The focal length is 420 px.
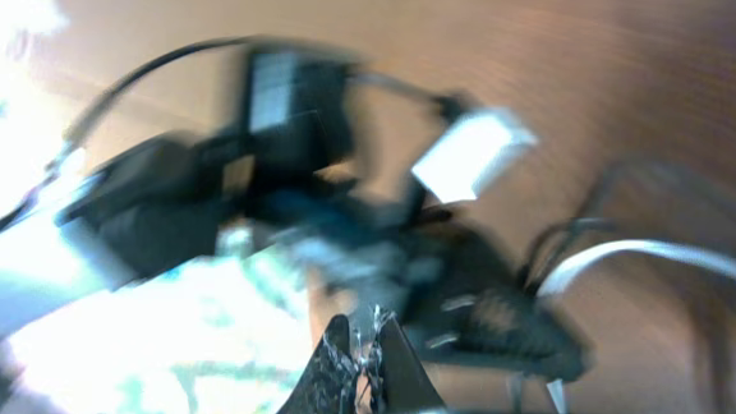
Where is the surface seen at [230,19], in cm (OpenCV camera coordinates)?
(-23.8, -32.5, 70.3)

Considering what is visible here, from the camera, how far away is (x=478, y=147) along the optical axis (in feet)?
0.59

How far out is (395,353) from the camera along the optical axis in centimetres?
7.2

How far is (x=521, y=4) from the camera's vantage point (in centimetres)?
42.4

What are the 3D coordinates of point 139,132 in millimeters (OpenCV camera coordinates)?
(-428, -140, 757)

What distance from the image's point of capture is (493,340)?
19.7 cm

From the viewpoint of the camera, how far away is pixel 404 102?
2.085 ft

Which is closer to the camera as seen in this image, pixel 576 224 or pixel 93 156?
pixel 576 224

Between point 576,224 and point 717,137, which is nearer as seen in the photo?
point 717,137

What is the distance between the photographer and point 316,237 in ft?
0.72

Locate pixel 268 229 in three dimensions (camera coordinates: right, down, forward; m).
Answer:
(-0.055, 0.012, 0.230)

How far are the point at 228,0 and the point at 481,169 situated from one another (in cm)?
67.1

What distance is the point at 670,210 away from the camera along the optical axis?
238mm

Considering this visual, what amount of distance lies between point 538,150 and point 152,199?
11.45 inches

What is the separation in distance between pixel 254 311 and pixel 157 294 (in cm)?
23.9

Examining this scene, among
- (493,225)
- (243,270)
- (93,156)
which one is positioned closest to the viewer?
(493,225)

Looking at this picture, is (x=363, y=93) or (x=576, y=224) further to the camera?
(x=363, y=93)

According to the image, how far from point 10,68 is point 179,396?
2.987 feet

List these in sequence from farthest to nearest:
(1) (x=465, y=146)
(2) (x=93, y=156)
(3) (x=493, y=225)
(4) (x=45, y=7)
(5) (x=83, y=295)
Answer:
(2) (x=93, y=156) > (4) (x=45, y=7) > (3) (x=493, y=225) > (5) (x=83, y=295) > (1) (x=465, y=146)

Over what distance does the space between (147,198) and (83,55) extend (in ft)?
2.11

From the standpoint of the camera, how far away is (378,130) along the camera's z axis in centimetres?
70.1

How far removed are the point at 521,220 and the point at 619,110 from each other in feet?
0.35

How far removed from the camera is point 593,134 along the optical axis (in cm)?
30.1
